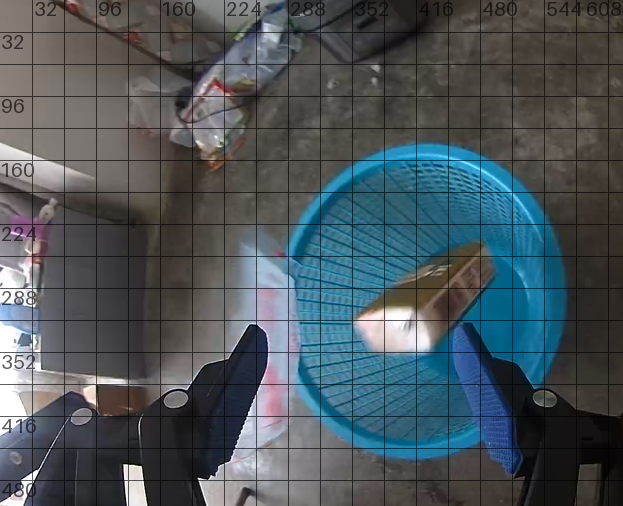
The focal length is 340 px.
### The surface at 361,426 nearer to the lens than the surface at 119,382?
Yes.

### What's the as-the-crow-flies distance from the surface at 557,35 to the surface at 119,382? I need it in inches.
57.7

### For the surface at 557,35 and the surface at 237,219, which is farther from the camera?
surface at 237,219

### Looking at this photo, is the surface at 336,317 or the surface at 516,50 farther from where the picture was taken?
surface at 516,50

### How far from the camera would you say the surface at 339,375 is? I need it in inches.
12.1

